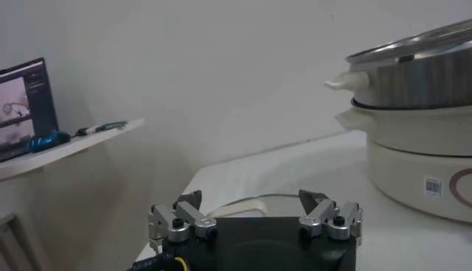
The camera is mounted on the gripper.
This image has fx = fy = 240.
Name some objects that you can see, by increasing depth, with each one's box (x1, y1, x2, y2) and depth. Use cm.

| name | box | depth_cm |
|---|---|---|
| white electric steamer pot | [325, 20, 472, 222] | 27.3 |
| blue computer mouse | [27, 130, 71, 152] | 49.5 |
| black laptop | [0, 58, 58, 162] | 70.0 |

